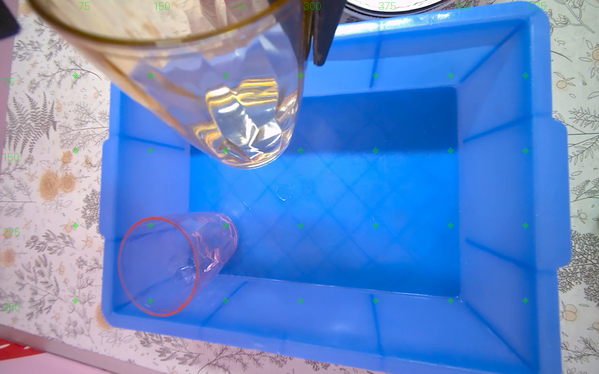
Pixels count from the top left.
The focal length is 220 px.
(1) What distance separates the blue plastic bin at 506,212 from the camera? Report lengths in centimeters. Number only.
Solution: 16.1
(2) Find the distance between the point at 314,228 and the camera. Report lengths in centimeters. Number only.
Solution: 26.2
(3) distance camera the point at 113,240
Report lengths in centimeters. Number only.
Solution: 21.5
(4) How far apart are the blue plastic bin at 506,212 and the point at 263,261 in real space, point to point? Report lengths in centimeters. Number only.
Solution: 24.4
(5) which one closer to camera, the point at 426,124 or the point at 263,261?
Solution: point at 426,124
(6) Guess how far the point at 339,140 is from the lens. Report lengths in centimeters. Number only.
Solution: 25.5
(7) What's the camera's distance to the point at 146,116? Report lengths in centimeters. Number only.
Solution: 23.9
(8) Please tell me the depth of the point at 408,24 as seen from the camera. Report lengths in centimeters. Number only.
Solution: 15.3
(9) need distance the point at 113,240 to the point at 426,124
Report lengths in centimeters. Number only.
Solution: 34.0
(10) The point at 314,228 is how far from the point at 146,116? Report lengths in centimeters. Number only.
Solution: 22.3
